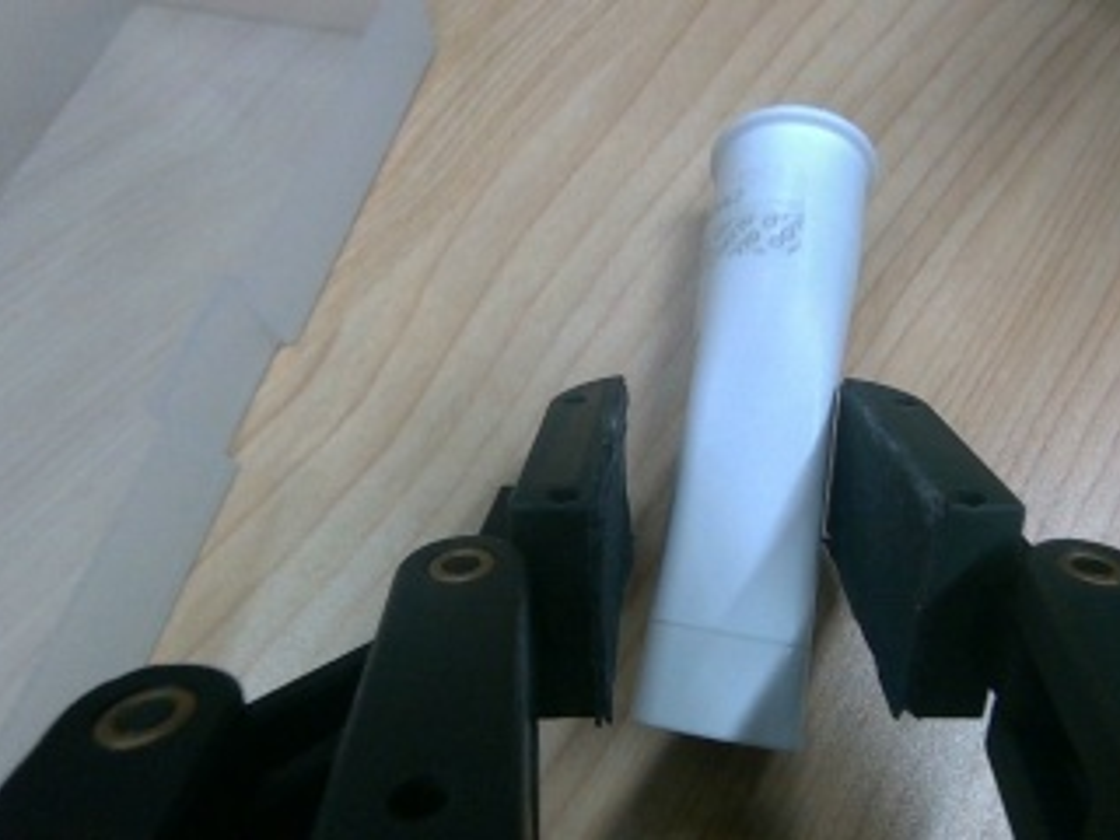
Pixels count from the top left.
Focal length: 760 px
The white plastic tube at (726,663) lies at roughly 8.2 cm from the camera.
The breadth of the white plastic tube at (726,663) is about 1.6 cm.
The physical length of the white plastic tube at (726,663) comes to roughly 7.7 cm.
